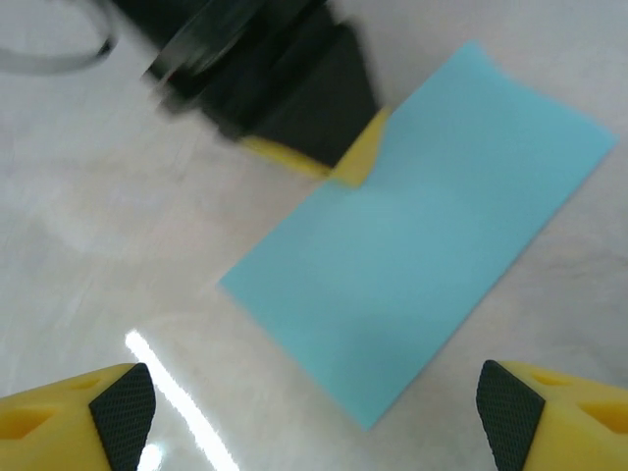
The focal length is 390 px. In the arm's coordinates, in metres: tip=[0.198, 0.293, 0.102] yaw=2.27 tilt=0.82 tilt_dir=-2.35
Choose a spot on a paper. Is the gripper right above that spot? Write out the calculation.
Paper: at (363, 284)
Where the gripper would land: (336, 380)
Offset right in the image ≈ 0.015 m
Offset up in the image ≈ 0.045 m
Image right, in the arm's axes = (cos(yaw), sin(yaw)) = (cos(2.27), sin(2.27)) = (-0.644, 0.765)
Image up, in the arm's axes = (-sin(yaw), cos(yaw)) = (-0.765, -0.644)
Move = offset right × image right + offset up × image up = 0.015 × (-0.644, 0.765) + 0.045 × (-0.765, -0.644) = (-0.044, -0.018) m
New position = tip + move = (0.198, 0.293) + (-0.044, -0.018) = (0.154, 0.275) m
Length of the move = √((-0.044)² + (-0.018)²) = 0.048 m
Lined up (within 0.02 m)? 0.048 ≥ 0.02, so no
